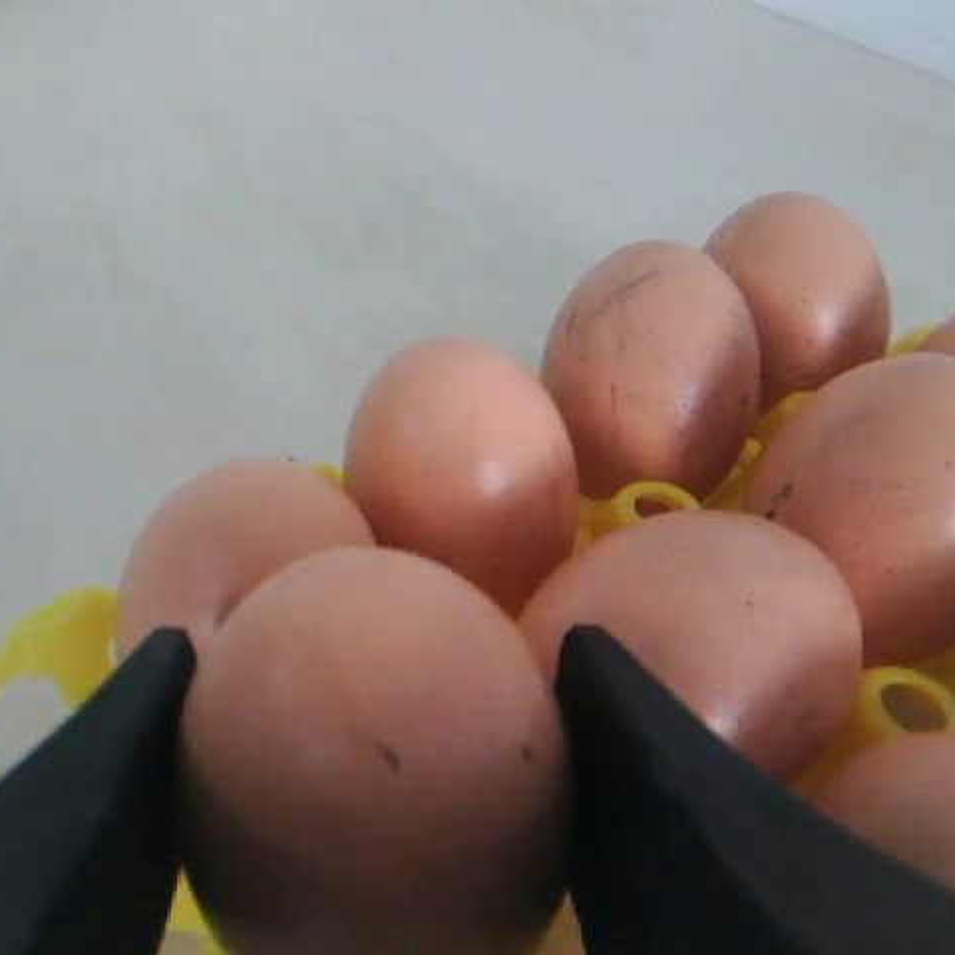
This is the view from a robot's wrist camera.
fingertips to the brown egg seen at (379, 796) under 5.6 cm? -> Yes.
